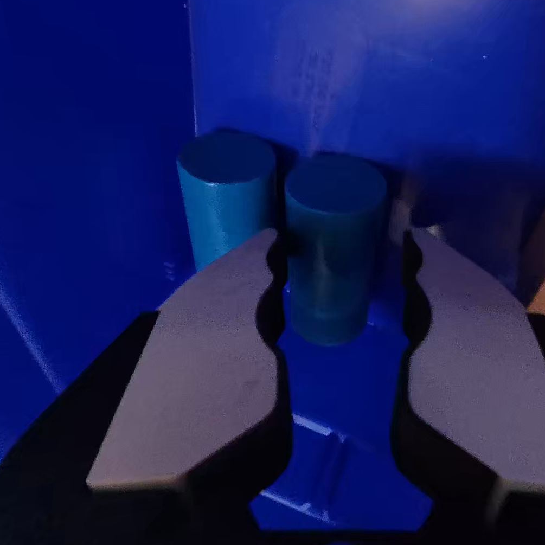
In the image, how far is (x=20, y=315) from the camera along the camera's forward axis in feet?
0.414

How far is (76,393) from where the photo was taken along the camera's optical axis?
0.266 feet

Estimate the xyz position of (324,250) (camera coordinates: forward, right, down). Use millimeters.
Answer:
(125, 17, -6)

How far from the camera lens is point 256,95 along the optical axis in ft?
0.444

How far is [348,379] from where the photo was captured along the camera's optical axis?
0.169 metres

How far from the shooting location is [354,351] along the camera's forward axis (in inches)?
6.95

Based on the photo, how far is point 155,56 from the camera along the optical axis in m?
0.125

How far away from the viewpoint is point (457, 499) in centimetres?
6.4

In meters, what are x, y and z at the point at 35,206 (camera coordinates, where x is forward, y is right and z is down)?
(0.114, -0.054, -0.016)

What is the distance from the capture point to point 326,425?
159mm

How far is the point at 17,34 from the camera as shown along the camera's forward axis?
9.2cm

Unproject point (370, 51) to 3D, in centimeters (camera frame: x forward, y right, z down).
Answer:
(11.1, 2.7, -5.8)
